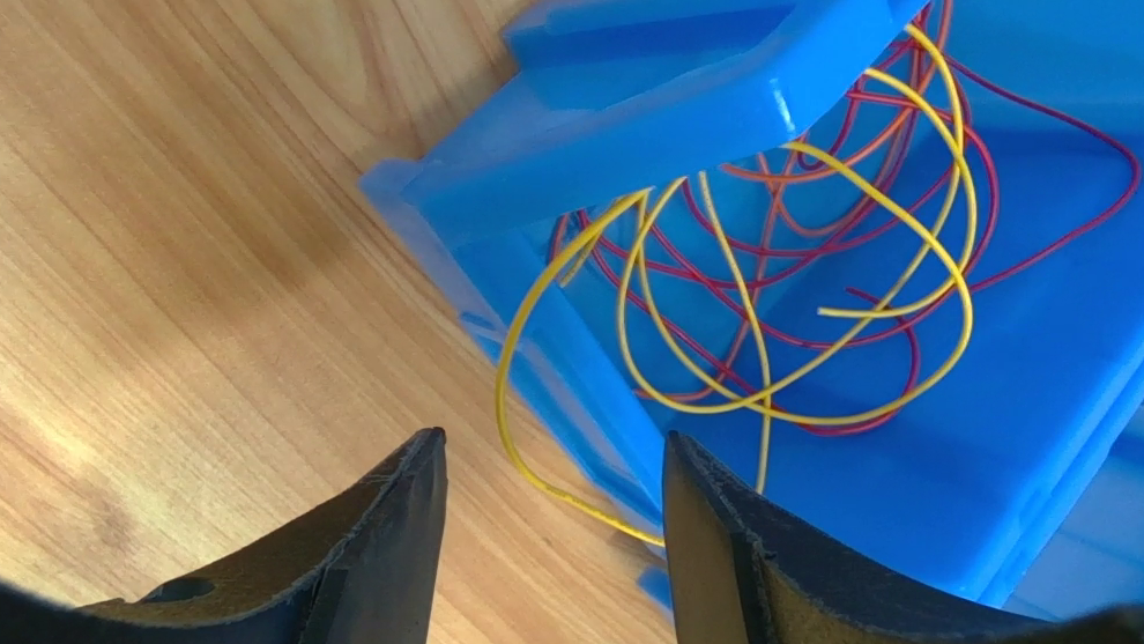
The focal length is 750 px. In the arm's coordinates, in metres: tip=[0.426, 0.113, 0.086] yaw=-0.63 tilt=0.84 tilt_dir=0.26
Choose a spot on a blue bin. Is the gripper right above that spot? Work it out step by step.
Blue bin: pixel (764, 64)
Where the gripper would land: (405, 370)
Error right in the image ≈ 0.007 m
Error up in the image ≈ 0.070 m
Image right, in the arm's axes = (cos(yaw), sin(yaw)) = (cos(-0.63), sin(-0.63)) = (0.808, -0.589)
Image up, in the arm's axes = (-sin(yaw), cos(yaw)) = (0.589, 0.808)
Move = error right * image right + error up * image up = 0.007 * (0.808, -0.589) + 0.070 * (0.589, 0.808) = (0.047, 0.052) m
New position = tip + move = (0.426, 0.113) + (0.047, 0.052) = (0.473, 0.165) m
Distance to move = sqrt(0.047^2 + 0.052^2) = 0.070 m
Lined up (within 0.02 m)? 0.070 >= 0.02, so no
